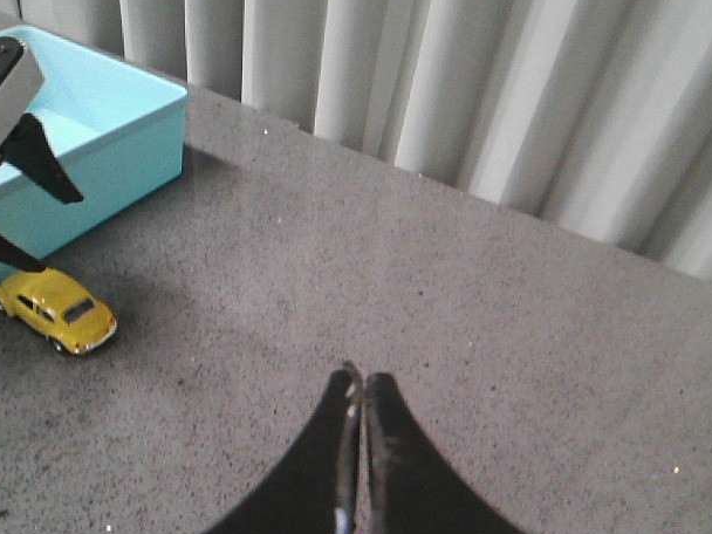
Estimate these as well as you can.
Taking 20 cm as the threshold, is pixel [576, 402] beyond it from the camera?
Yes.
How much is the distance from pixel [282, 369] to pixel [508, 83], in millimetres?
404 mm.
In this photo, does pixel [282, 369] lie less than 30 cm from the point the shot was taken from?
No.
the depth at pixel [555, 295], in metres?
0.595 m.
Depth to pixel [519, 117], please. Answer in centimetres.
64.1 cm.
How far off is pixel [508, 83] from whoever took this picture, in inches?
25.1 in.
